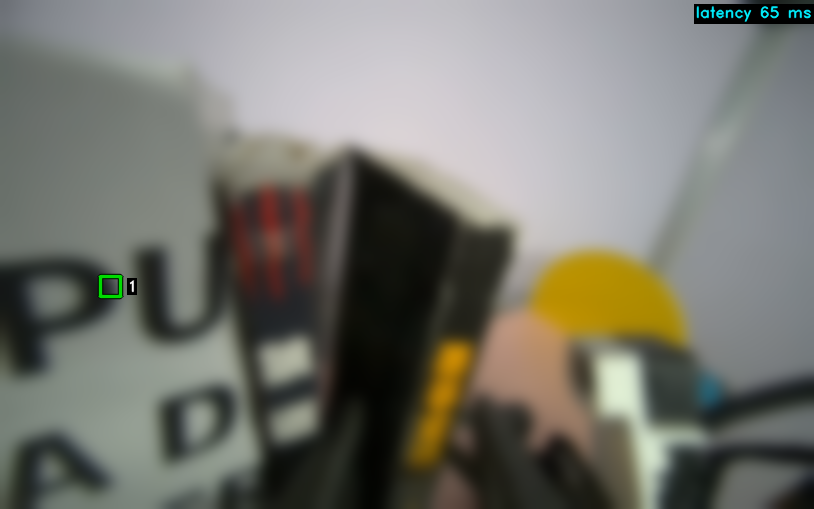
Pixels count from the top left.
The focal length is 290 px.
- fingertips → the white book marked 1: 8.2 cm
